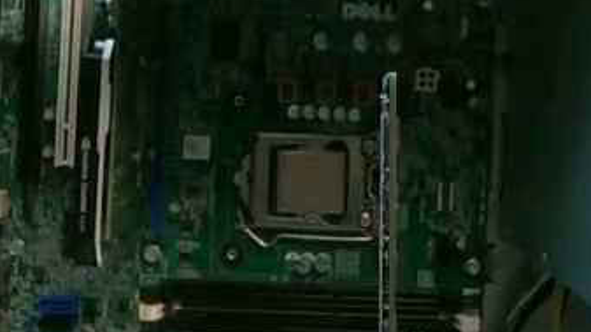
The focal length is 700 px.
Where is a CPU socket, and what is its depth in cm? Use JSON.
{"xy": [309, 178], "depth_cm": 33.7}
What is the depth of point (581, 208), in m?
0.240
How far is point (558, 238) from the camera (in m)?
0.262
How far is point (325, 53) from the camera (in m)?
0.343
